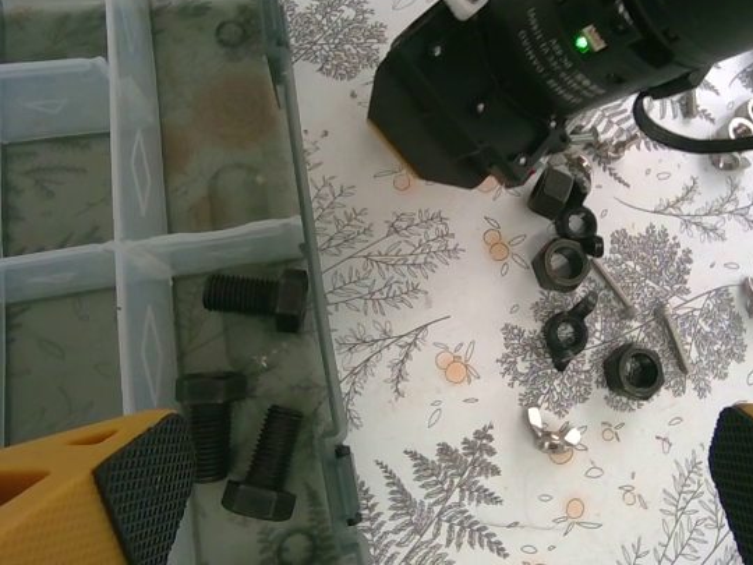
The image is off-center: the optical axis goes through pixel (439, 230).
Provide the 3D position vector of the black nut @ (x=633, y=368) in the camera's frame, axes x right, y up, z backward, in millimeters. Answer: (92, -66, -260)
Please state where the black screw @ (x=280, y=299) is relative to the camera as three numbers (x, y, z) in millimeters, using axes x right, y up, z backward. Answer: (-64, -28, -221)
